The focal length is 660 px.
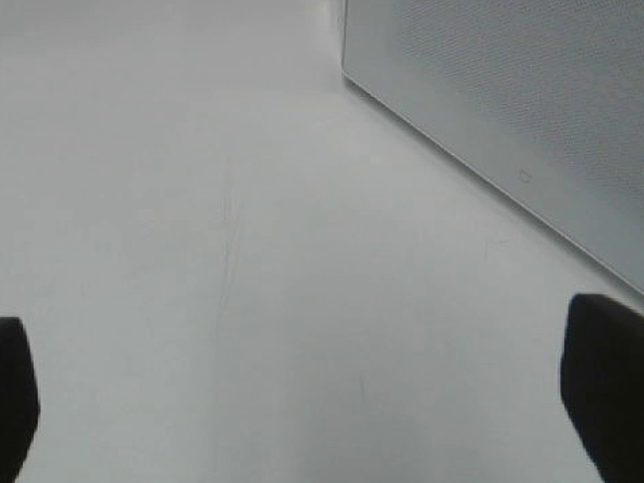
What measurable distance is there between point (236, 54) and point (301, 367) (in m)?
0.312

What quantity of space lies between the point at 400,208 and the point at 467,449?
0.172 meters

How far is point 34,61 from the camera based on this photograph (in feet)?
1.908

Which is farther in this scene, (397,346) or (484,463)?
(397,346)

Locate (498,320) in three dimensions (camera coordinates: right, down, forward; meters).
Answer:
(0.109, 0.048, 0.421)

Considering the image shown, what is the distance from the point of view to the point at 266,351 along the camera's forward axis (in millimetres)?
407

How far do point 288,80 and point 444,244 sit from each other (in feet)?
0.691

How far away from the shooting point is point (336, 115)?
0.538 m

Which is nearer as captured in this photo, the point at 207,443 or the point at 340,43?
the point at 207,443

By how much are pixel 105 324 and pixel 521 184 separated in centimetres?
29.1

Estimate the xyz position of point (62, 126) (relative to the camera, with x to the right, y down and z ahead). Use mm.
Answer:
(-209, -93, 529)

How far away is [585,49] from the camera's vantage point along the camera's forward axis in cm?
36.2

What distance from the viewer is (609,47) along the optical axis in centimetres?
35.0

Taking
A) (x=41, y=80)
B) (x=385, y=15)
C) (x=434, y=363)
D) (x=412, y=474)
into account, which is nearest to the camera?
(x=412, y=474)

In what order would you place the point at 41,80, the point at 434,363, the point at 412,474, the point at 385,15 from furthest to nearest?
the point at 41,80
the point at 385,15
the point at 434,363
the point at 412,474

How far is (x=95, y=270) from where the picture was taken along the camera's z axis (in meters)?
0.442

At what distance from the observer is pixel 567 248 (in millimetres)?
456

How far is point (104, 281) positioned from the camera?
43.7 cm

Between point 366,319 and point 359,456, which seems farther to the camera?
point 366,319

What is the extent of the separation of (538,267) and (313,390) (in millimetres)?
170

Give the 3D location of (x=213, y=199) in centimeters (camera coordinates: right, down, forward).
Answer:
(-7.9, -3.1, 48.2)

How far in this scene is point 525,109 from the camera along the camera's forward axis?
1.375ft

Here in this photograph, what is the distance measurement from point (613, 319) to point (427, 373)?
0.298 metres
